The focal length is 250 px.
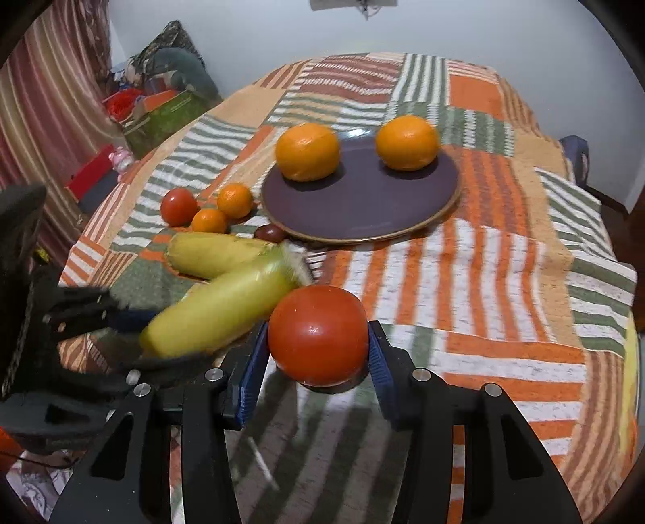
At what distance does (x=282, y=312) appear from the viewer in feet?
0.350

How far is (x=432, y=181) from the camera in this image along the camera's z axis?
0.203 meters

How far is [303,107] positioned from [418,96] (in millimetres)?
207

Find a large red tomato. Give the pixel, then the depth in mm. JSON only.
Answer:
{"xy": [317, 333], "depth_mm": 94}

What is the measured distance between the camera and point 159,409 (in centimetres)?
5.8

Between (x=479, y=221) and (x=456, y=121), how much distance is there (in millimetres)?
238

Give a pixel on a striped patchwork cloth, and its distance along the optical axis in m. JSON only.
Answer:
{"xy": [504, 282], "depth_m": 0.143}

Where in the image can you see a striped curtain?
(48, 121)

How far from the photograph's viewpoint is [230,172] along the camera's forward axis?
12.12 inches

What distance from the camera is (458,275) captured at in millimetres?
151

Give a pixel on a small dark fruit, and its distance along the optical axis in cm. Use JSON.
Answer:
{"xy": [269, 233], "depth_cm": 18.7}

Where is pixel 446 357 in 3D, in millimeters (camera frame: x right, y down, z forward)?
(70, 48, 114)

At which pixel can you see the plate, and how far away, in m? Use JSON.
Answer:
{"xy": [363, 206], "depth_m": 0.210}

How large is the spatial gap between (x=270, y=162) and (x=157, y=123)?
1276 millimetres

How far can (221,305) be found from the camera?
129 mm

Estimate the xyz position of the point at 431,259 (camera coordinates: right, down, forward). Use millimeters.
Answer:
(80, -6, 160)

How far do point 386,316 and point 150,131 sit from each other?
157.2 cm

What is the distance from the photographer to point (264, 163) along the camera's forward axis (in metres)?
0.296

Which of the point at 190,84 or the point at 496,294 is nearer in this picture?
the point at 496,294

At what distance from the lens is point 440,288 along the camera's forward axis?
0.476 ft

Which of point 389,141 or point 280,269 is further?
point 389,141

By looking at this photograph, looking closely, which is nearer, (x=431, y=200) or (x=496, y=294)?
(x=496, y=294)
